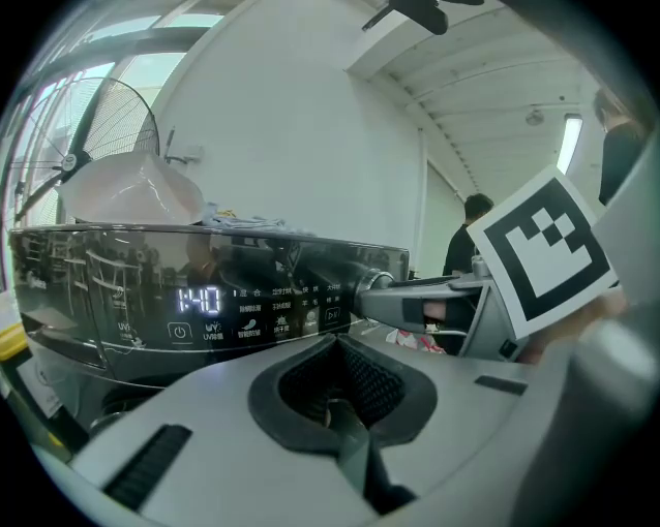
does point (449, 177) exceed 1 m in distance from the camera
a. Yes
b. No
a
